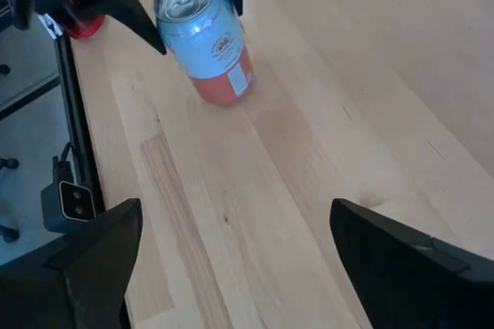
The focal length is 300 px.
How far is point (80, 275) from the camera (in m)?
0.063
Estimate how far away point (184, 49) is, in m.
0.243
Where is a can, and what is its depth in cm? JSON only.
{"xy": [198, 23], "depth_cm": 22.5}
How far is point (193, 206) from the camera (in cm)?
30.2
